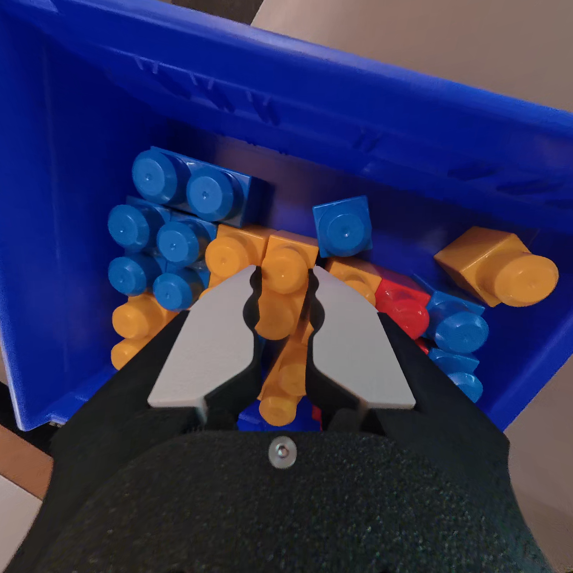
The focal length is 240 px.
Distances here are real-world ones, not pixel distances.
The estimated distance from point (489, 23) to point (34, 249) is 269 millimeters.
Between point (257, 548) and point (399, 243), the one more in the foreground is point (257, 548).
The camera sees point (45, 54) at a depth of 99 millimeters.
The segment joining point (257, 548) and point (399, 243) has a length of 178 millimeters.
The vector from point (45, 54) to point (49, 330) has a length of 135 millimeters.
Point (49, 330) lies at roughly 142 millimeters from the camera.
